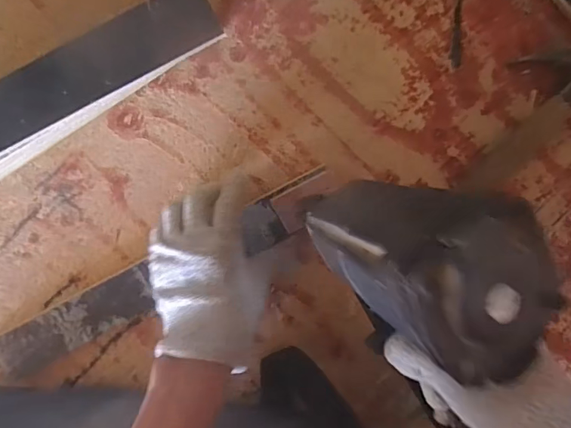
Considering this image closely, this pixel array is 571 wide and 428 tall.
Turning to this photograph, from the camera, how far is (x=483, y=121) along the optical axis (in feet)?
1.510

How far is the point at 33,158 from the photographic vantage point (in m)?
0.440

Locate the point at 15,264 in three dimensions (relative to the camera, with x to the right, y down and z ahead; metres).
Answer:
(-0.271, 0.051, 0.463)

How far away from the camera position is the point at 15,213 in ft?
1.485

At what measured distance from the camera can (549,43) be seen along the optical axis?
1.456 ft

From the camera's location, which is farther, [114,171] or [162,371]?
[114,171]

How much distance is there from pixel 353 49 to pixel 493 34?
0.140 meters

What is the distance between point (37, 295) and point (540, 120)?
546 millimetres

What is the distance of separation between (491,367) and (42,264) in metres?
0.422

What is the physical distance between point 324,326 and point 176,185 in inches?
8.48

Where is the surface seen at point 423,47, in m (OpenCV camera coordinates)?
(0.136, -0.165, 0.446)

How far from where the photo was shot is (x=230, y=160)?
0.452m

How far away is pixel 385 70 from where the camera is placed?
17.51 inches

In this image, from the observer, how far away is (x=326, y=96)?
445mm

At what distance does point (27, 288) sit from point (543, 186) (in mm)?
546

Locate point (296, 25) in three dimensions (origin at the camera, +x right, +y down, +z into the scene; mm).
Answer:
(10, -181, 432)

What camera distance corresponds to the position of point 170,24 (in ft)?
1.129

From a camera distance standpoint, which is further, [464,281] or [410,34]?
[410,34]

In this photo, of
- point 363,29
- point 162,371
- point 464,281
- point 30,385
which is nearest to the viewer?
point 464,281

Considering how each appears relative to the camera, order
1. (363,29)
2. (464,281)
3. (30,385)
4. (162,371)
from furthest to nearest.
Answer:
(30,385) > (363,29) > (162,371) > (464,281)

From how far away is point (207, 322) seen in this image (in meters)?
0.358

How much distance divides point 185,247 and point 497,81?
1.131 ft

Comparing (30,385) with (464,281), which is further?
(30,385)
